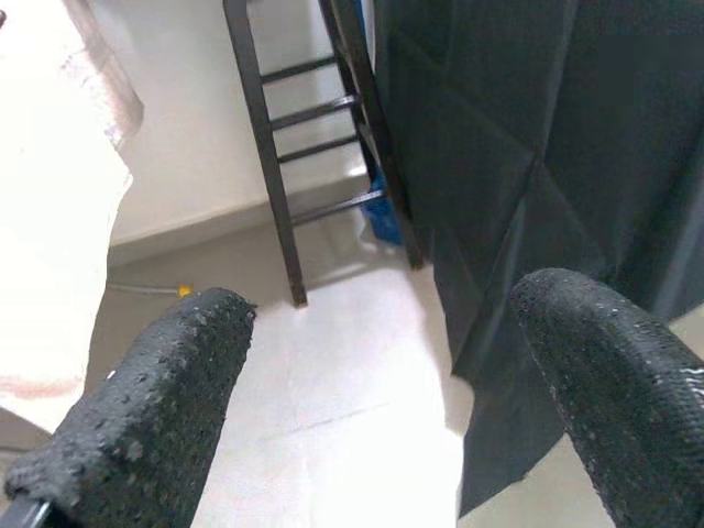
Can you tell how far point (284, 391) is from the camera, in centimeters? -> The depth is 84.4cm.
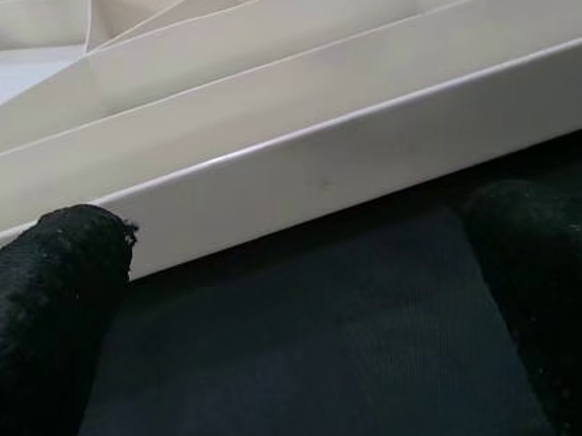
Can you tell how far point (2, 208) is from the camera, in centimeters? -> The depth is 17.8cm.
